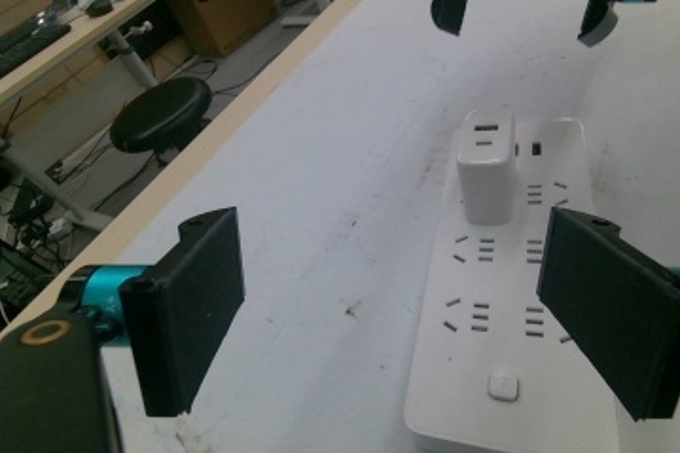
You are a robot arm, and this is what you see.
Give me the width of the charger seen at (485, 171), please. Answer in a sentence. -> The physical width of the charger seen at (485, 171) comes out to 2.7 centimeters.
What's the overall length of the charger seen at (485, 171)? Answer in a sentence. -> Lengthwise, the charger seen at (485, 171) comes in at around 6.3 centimeters.
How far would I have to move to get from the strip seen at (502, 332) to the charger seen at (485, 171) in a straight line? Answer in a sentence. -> Measured in 3D, the distance from the strip seen at (502, 332) to the charger seen at (485, 171) is 8.1 centimeters.
